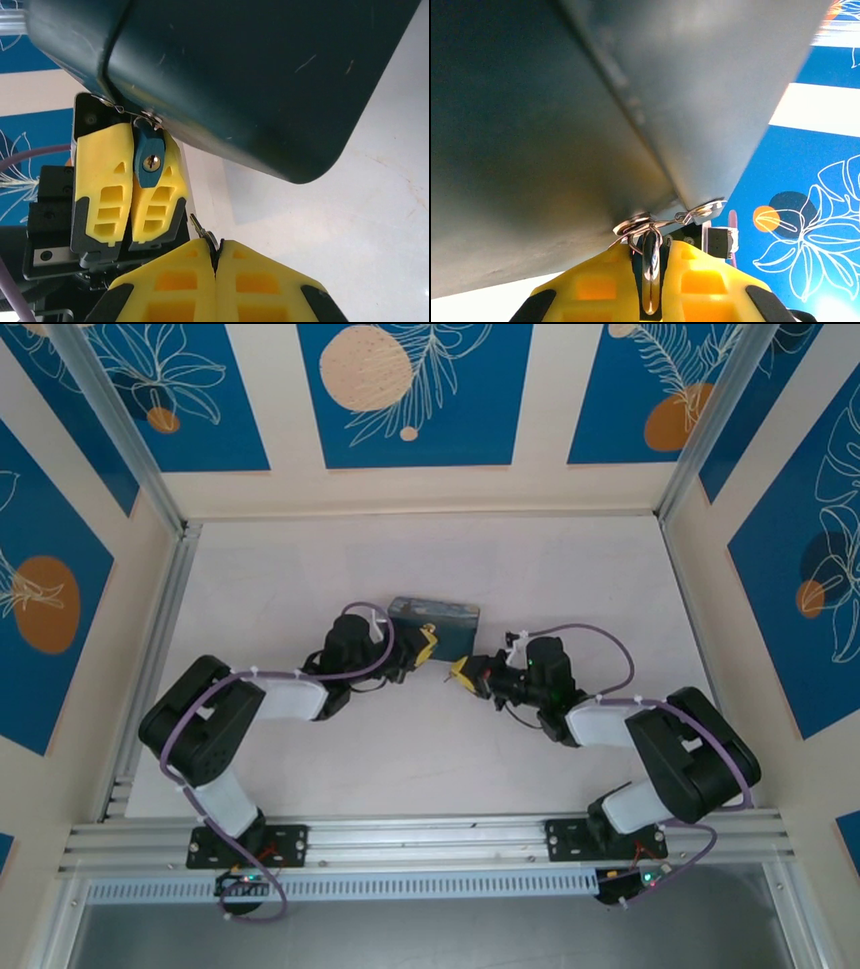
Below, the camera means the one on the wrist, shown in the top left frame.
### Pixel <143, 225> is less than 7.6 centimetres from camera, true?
no

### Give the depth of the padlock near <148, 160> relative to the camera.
11.7 centimetres

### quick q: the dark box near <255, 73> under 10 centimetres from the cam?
yes

